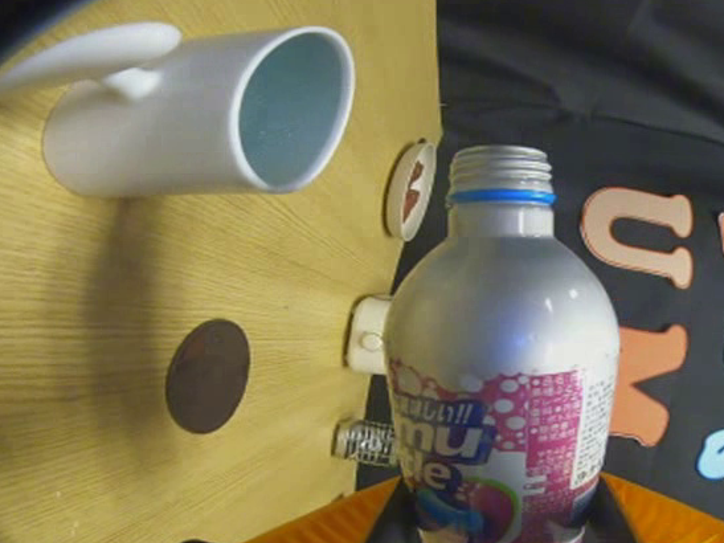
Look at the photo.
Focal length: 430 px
Quick one: depth of the spot at (540, 347)? Report lengths in cm. Digits only. -> 8.9
depth of the bottle near (499, 364)
Report lengths in cm. Digits only. -> 9.0
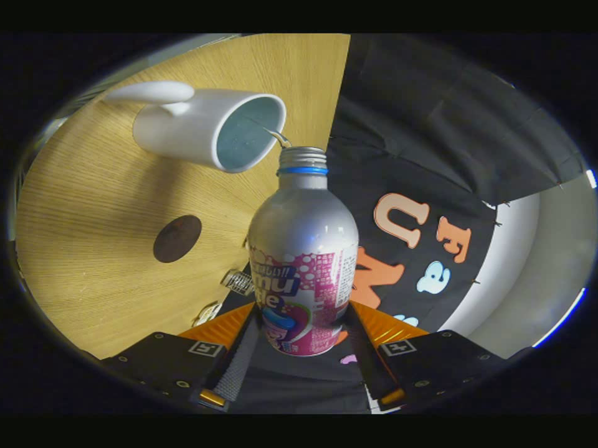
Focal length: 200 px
Quick one: depth of the silver bottle near (303, 230)? Report lengths in cm. Digits only. -> 9.8
depth of the spot at (302, 264)
Report lengths in cm. Digits only. -> 10.0
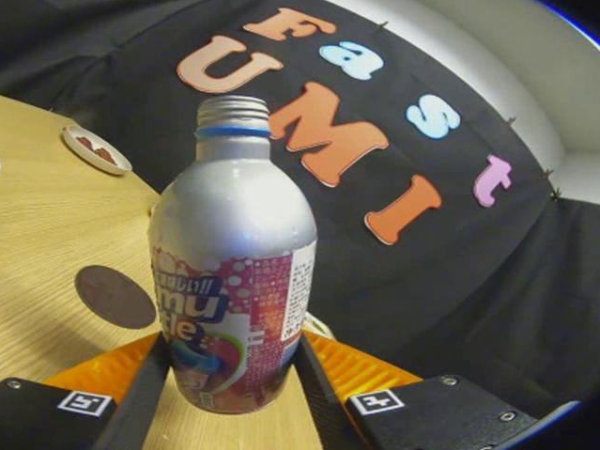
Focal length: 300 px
Quick one: depth of the silver bottle near (234, 255)? Report lengths in cm. Digits only. -> 9.7
depth of the spot at (205, 140)
Report lengths in cm. Digits only. -> 10.6
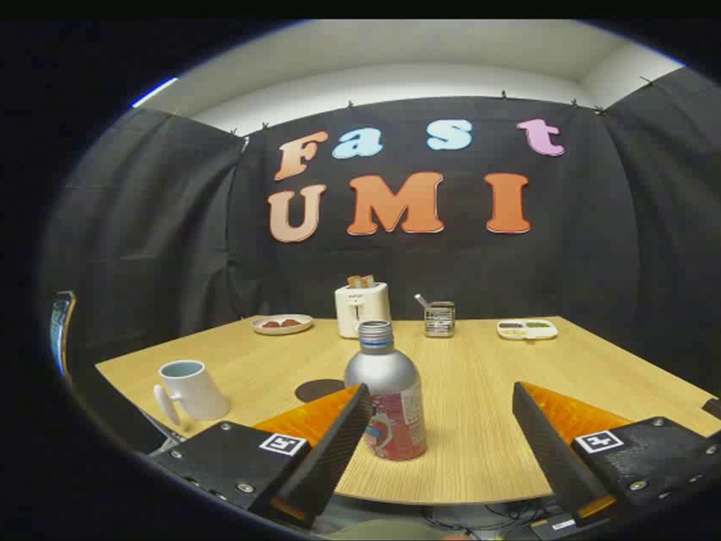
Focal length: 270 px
Quick one: depth of the wooden table near (477, 399)? Report lengths in cm. Digits only. -> 32.5
depth of the metal holder near (439, 318)
Report lengths in cm. Digits only. -> 66.2
